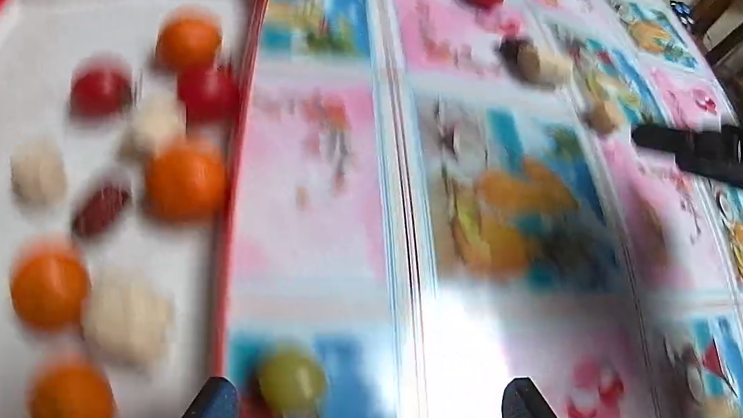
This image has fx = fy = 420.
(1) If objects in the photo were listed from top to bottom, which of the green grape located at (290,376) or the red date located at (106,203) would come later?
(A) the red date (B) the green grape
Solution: B
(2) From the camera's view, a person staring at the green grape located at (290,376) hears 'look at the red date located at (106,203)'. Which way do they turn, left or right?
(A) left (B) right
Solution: A
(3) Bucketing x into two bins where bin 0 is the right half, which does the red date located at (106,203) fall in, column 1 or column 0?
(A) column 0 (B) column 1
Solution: B
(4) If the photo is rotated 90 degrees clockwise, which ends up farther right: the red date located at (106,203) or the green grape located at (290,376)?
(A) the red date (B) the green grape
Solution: A
